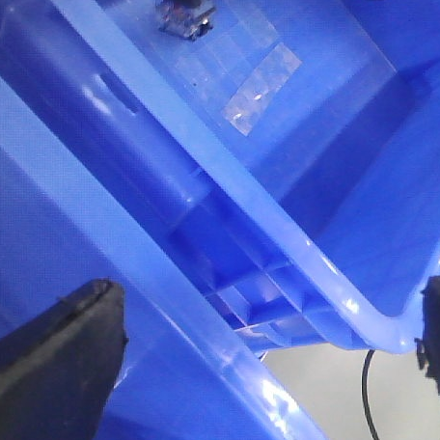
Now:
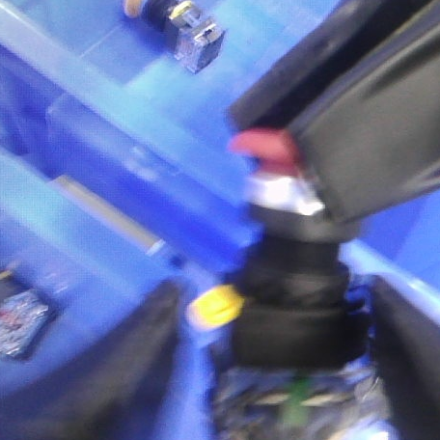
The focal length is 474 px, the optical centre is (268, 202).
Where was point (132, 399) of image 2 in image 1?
on the gripper
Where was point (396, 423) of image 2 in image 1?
on the gripper
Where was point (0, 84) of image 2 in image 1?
out of view
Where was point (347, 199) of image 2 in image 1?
moved
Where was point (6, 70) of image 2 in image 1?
out of view
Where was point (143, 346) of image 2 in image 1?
on the gripper
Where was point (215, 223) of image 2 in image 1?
[164, 174]
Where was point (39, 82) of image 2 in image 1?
out of view
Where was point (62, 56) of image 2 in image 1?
out of view
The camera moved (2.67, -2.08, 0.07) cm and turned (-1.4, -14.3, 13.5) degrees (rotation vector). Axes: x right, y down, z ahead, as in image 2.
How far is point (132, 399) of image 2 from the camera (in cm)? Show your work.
In image 1: it moves with the camera, so can't triangulate
Estimated depth ≈ 7.3 cm
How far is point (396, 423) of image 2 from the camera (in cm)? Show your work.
In image 1: it moves with the camera, so can't triangulate
Estimated depth ≈ 8.9 cm
